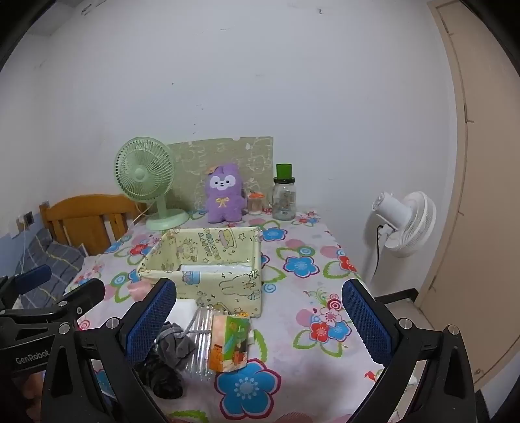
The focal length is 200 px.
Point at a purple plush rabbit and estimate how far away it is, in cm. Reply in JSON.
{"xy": [224, 203], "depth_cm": 65.9}
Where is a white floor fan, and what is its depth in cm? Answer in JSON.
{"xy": [410, 218], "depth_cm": 60.7}
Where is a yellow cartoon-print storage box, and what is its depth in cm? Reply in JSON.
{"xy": [231, 291], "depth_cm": 27.5}
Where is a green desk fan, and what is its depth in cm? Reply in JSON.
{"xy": [143, 165], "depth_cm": 51.1}
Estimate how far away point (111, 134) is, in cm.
65.4
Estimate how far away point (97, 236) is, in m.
0.81
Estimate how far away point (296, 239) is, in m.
0.55
